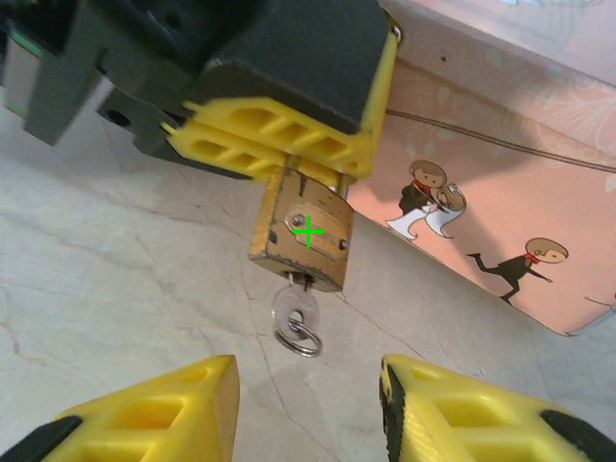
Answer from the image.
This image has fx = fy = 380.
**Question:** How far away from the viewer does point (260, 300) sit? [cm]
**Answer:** 14.7 centimeters

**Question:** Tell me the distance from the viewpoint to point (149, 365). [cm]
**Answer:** 12.4 centimeters

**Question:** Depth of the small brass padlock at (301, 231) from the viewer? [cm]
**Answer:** 8.4 centimeters

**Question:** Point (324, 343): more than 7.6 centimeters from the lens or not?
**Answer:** yes

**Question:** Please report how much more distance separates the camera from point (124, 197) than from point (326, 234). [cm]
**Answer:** 7.2 centimeters

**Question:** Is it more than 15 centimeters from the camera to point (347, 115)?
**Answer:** no

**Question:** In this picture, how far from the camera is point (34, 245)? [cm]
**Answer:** 13.7 centimeters

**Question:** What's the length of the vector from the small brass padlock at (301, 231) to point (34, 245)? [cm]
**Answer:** 11.2 centimeters

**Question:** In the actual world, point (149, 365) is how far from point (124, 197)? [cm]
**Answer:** 7.3 centimeters

